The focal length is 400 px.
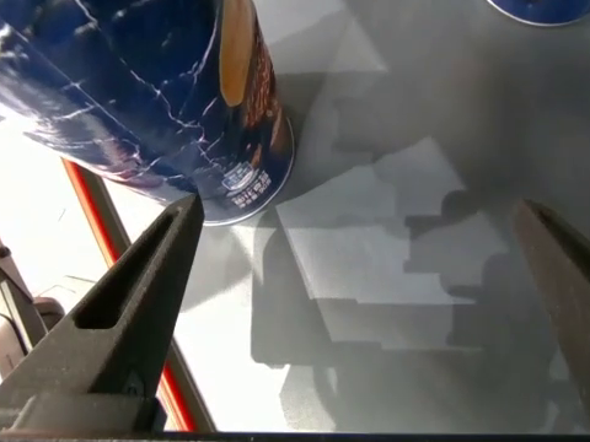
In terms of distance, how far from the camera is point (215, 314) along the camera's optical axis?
0.18m

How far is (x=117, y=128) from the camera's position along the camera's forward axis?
0.08 m

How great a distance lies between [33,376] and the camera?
70 millimetres

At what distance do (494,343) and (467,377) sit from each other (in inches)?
0.71

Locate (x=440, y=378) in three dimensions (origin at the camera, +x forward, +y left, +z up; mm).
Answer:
(159, -60, -65)

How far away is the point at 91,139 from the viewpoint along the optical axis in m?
0.08

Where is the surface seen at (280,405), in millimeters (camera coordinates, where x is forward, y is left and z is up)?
(166, 5, -76)

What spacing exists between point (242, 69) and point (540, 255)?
9.1 centimetres

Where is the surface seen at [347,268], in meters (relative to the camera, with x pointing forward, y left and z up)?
(0.173, -0.023, -0.020)

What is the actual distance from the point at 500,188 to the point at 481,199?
0.01 m

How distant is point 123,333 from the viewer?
77mm

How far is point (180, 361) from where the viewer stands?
0.17 m

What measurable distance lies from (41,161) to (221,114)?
129 millimetres

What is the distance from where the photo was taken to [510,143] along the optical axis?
17.3 centimetres

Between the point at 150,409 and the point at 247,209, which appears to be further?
the point at 247,209

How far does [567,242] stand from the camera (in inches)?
3.70

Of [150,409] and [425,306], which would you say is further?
[425,306]

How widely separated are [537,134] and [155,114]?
0.17 metres

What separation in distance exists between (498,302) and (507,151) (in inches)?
2.67

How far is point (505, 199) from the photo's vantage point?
169 millimetres
